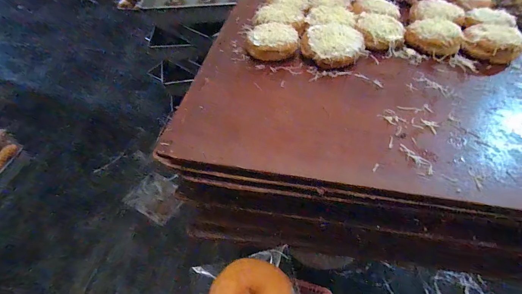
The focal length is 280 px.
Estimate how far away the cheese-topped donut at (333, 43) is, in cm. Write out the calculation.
Opposite edges: (300, 46), (365, 46)
True size ≈ 10.7 cm
Apparent size = 365 − 300 = 65 px
Depth = focal length × true size ÷ apparent size = 280 × 10.7 ÷ 65 = 46.1 cm
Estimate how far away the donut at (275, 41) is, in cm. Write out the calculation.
Opposite edges: (245, 41), (299, 41)
True size ≈ 9.3 cm
Apparent size = 299 − 245 = 54 px
Depth = focal length × true size ÷ apparent size = 280 × 9.3 ÷ 54 = 48.2 cm
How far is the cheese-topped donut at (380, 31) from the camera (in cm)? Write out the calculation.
Opposite edges: (357, 29), (405, 29)
True size ≈ 8.7 cm
Apparent size = 405 − 357 = 48 px
Depth = focal length × true size ÷ apparent size = 280 × 8.7 ÷ 48 = 50.8 cm
